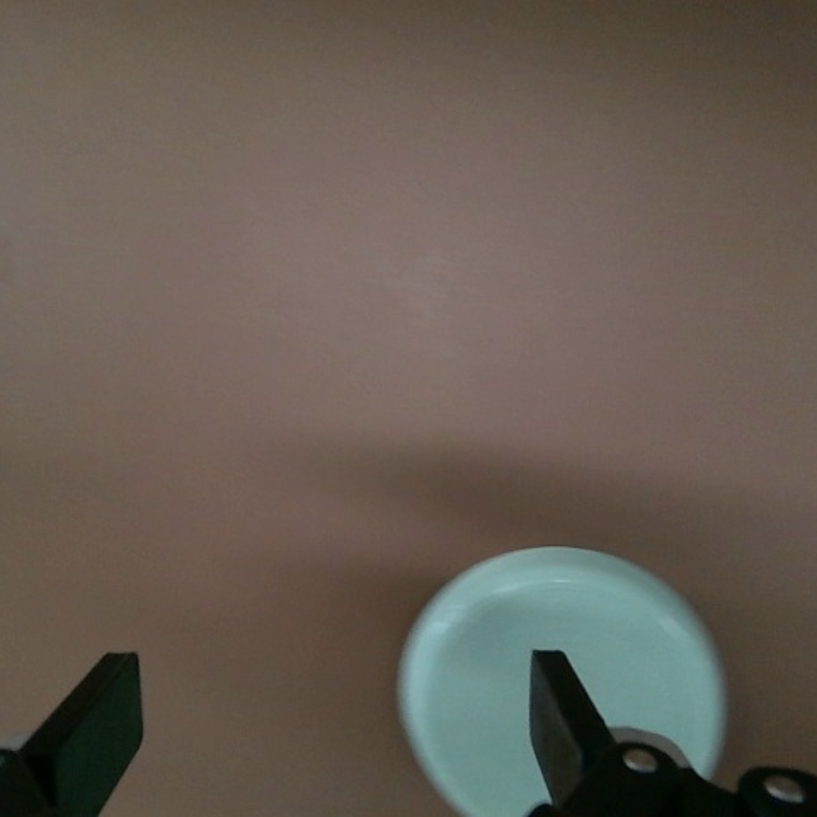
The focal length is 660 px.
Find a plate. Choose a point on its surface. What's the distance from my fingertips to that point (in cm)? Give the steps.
Where the fingertips would meet: at (335, 665), depth: about 16.4 cm
Plate: at (637, 645), depth: about 36.4 cm
Forward = object depth - fingertip depth = 36.4 - 16.4 = 20.0 cm
Right of the fingertips: about 15.5 cm
Down from the fingertips: about 6.5 cm
Total distance = sqrt(forward^2 + right^2 + down^2) = sqrt(20.0^2 + 15.5^2 + 6.5^2) = 26.1 cm
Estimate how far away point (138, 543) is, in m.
0.420
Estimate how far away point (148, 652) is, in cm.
42.5
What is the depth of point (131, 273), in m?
0.406
